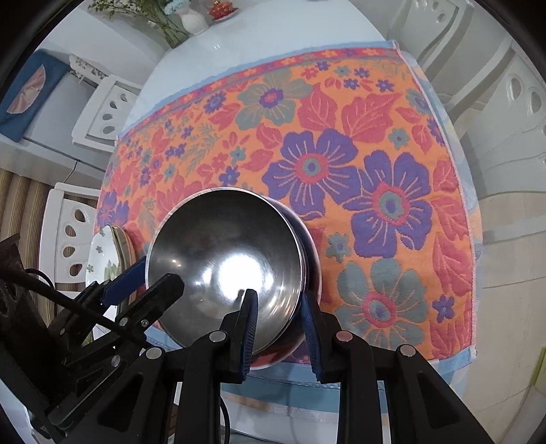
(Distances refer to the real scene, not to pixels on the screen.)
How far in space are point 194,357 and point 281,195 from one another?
7.85 inches

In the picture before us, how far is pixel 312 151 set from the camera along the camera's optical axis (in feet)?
0.78

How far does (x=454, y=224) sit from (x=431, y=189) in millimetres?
44

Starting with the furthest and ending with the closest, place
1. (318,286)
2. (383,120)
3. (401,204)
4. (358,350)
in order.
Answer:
1. (383,120)
2. (401,204)
3. (318,286)
4. (358,350)

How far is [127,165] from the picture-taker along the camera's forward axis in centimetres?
41.2

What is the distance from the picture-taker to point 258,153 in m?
0.27

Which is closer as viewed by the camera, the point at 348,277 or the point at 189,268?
the point at 189,268

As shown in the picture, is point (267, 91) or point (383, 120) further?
point (267, 91)

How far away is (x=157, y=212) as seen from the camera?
318 mm

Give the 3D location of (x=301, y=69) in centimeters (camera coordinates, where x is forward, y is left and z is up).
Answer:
(28.3, -4.6, 25.5)

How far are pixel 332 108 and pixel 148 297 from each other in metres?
0.28

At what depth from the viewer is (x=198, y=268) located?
14.6 centimetres

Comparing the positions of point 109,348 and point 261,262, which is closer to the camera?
point 109,348

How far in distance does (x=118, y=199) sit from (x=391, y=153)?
0.52 metres

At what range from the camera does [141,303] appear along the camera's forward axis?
9.8 cm

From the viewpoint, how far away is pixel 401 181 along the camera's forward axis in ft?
0.62

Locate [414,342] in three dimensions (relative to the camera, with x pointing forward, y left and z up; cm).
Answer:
(14.8, -14.0, -11.3)

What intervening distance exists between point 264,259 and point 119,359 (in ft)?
0.36

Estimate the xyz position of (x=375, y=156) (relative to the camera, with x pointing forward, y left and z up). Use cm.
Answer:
(20.7, -11.3, 7.5)

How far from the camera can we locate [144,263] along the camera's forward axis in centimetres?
14.5

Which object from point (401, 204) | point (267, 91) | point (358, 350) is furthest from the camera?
point (267, 91)

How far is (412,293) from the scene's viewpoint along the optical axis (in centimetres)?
16.3

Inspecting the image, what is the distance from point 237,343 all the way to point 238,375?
0.01 meters
